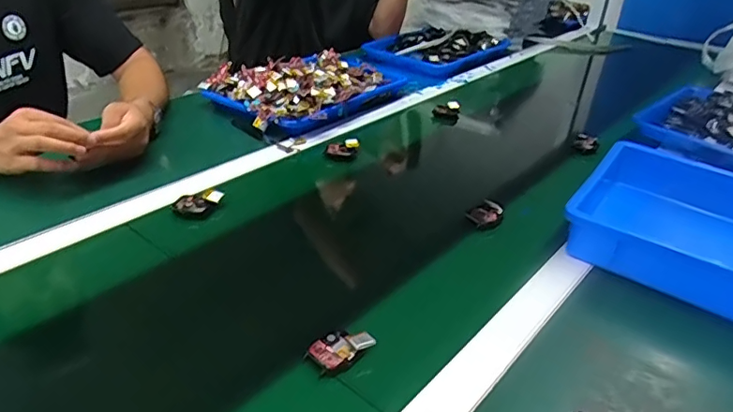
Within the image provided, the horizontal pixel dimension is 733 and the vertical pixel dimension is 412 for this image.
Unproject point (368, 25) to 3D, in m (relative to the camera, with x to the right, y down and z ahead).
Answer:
(0.006, -0.455, 1.327)

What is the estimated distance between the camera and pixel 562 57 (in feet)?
4.948

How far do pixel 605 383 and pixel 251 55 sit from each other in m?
1.078

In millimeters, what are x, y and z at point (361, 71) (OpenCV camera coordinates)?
(-10, -267, 1044)

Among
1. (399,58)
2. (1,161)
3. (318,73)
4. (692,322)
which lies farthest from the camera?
(399,58)

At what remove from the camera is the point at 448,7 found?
4.596ft

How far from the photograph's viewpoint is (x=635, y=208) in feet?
2.440

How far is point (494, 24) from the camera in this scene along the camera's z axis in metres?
1.362

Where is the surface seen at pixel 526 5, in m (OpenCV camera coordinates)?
(0.397, -0.500, 1.307)

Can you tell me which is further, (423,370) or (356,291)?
(356,291)

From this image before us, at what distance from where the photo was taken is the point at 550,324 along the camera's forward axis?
1.653 feet

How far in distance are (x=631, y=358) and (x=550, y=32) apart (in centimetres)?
122.8

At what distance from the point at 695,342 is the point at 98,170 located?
2.449 feet

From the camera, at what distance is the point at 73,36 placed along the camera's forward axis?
894mm

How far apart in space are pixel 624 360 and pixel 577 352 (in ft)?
0.144

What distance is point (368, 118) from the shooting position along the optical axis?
2.922 ft

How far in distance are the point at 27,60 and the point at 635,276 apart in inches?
38.14

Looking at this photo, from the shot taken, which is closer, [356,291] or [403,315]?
[403,315]

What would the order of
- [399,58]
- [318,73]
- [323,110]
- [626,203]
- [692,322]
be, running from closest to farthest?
[692,322] → [626,203] → [323,110] → [318,73] → [399,58]

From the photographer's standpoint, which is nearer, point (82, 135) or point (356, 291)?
point (82, 135)

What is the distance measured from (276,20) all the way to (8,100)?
0.555m

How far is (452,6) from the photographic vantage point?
139.4 cm

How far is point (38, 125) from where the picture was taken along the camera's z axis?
0.624m
